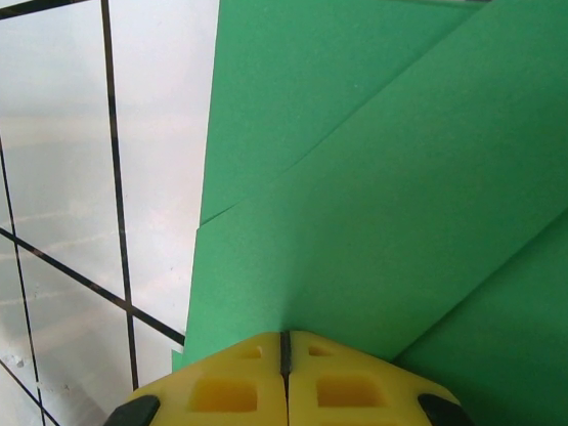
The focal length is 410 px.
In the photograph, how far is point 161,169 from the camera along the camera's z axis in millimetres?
111

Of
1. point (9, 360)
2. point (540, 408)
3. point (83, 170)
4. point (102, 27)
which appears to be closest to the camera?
point (540, 408)

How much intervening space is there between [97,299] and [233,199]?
9.1cm

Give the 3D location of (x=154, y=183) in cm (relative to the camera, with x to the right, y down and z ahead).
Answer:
(-3.7, -0.8, 11.5)

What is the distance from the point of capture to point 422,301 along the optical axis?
7.1 centimetres

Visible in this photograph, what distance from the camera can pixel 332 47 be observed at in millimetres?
71

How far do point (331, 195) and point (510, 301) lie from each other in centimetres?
3.4

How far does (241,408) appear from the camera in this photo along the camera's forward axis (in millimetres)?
72

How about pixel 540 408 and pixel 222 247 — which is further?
pixel 222 247

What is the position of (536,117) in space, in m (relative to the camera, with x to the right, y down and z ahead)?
(0.034, -0.013, 0.054)

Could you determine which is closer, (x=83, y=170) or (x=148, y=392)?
(x=148, y=392)

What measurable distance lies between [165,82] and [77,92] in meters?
0.048

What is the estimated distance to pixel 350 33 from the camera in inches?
2.70

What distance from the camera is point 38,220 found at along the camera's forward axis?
17.3 cm

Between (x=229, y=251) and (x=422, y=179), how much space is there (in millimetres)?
51

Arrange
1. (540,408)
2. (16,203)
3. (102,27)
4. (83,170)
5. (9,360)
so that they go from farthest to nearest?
1. (9,360)
2. (16,203)
3. (83,170)
4. (102,27)
5. (540,408)

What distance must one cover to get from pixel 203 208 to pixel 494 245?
0.067m

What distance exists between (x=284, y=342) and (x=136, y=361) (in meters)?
0.086

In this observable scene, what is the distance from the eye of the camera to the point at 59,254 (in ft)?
0.545

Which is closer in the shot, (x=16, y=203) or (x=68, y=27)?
(x=68, y=27)

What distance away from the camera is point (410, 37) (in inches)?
2.47

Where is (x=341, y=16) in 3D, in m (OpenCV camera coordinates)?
(0.010, -0.034, 0.069)

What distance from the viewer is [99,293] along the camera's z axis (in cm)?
15.1
